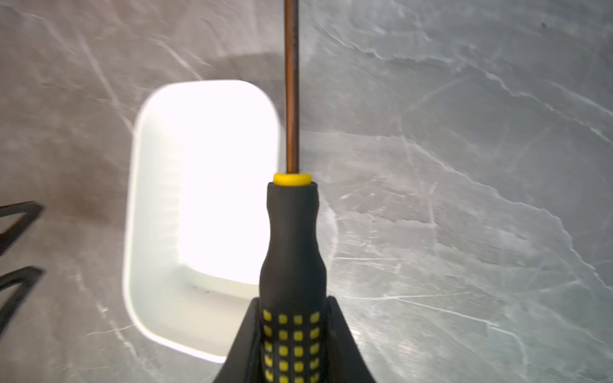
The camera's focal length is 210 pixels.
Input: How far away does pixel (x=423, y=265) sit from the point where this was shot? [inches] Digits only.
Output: 8.4
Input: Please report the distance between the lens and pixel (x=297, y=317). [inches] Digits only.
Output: 2.6
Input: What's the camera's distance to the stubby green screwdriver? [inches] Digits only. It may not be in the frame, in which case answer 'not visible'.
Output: not visible
